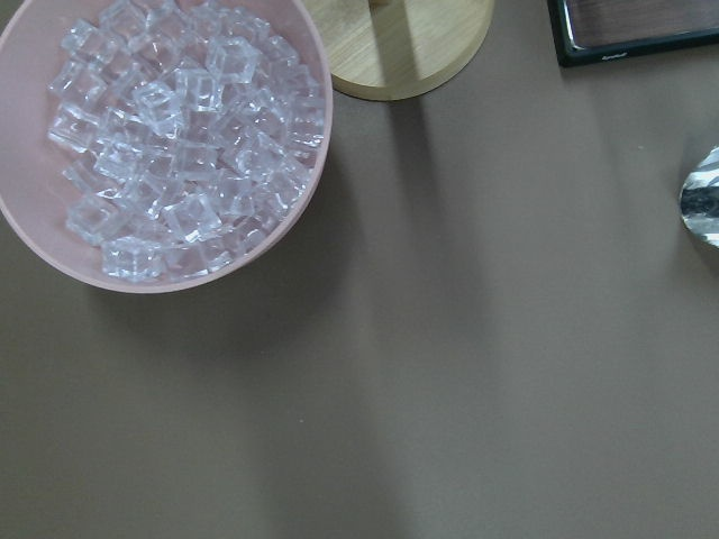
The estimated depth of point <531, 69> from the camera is 366 millimetres.
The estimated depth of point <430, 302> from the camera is 361 millimetres.
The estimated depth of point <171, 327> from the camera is 374 millimetres.
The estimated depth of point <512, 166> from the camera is 363 millimetres.
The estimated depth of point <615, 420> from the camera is 347 millimetres.
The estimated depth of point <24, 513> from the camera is 373 millimetres.
